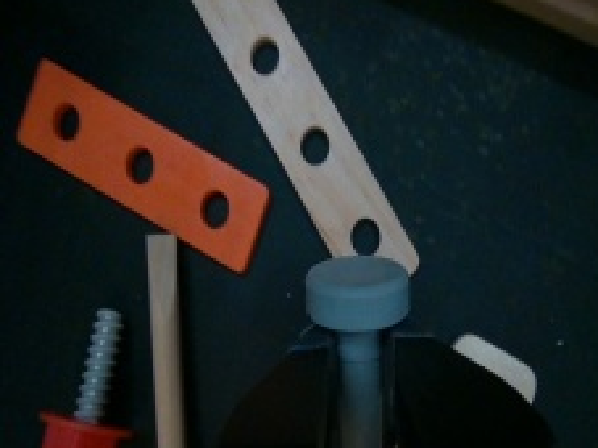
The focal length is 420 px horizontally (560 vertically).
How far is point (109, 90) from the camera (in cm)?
18.5
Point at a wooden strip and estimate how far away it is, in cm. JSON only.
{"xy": [238, 9], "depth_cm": 17.9}
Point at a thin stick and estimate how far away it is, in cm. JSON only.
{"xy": [162, 278], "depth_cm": 17.2}
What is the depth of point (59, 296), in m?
0.186
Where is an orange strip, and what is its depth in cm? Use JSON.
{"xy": [185, 183], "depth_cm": 17.7}
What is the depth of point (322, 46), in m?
0.180
